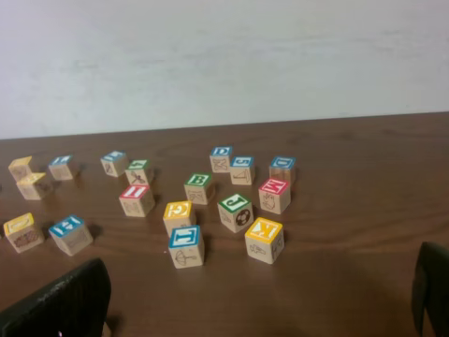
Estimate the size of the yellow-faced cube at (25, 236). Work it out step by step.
Real size ≈ 4.0 cm
Endpoints: (16, 218), (31, 247)
Apparent size = √((31 - 16)² + (247 - 218)²) = 33 px
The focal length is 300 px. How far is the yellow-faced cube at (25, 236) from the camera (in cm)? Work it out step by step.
Depth = focal length · real size / apparent size = 300 · 4.0 / 33 = 36.4 cm
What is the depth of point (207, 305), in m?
0.277
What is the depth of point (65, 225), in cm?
35.2
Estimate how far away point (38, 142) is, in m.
0.661
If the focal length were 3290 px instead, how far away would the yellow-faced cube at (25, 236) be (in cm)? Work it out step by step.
Depth = focal length · real size / apparent size = 3290 · 4.0 / 33 = 398.8 cm
